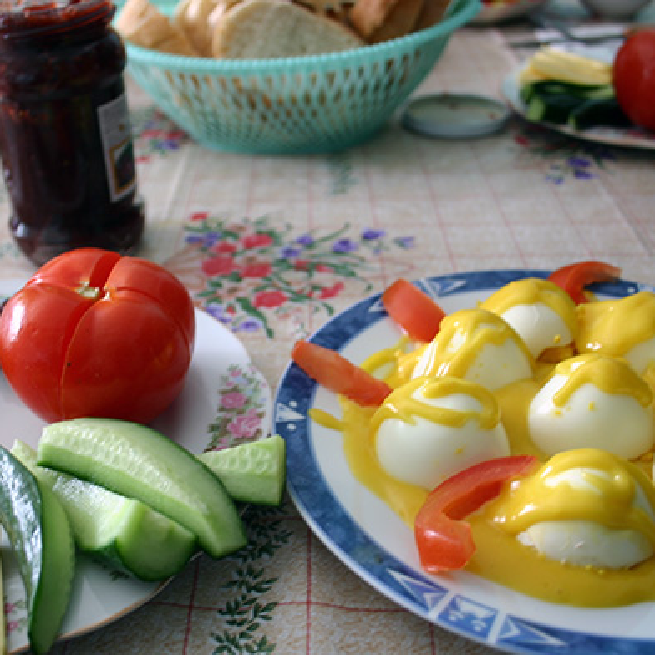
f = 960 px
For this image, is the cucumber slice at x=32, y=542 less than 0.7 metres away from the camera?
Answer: yes
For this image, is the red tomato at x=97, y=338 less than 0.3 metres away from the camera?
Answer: no
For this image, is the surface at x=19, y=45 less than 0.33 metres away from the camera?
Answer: no
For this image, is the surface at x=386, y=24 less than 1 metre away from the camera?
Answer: yes
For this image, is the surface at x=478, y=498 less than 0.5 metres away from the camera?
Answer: yes
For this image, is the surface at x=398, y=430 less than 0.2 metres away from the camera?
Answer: no
